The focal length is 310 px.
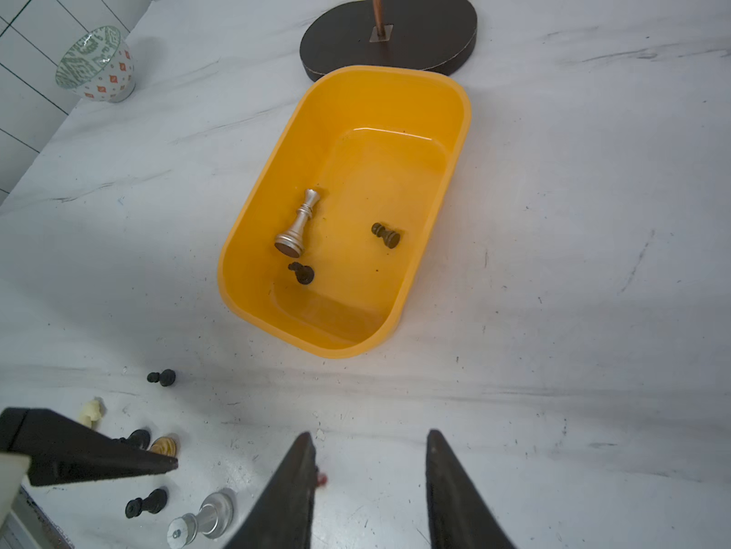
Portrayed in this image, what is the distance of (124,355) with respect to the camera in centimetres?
33.4

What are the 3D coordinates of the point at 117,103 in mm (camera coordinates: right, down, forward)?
(-405, -259, 502)

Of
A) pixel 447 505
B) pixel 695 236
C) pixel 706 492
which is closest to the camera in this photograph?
pixel 447 505

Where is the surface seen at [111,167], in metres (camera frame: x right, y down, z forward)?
(-0.370, -0.146, 0.449)

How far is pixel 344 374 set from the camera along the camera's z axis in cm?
26.9

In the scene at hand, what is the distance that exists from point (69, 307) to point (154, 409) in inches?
7.54

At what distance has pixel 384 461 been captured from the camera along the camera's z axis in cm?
24.0

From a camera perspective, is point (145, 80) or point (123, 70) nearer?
point (123, 70)

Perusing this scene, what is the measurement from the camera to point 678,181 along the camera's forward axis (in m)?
0.25

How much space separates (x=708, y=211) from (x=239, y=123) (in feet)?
1.61

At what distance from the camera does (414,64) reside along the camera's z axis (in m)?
0.34

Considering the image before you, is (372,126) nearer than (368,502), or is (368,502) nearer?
(368,502)

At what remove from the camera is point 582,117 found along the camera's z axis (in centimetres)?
29.3

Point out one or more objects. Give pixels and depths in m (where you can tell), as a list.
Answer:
- storage box [368, 95]: 0.311 m
- bowl [97, 66]
- tabletop [606, 284]: 0.242 m

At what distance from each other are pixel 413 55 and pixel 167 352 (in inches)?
15.82

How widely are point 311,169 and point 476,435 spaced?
10.86 inches

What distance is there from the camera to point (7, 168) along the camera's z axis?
0.51 metres

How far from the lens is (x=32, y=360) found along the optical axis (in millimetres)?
364
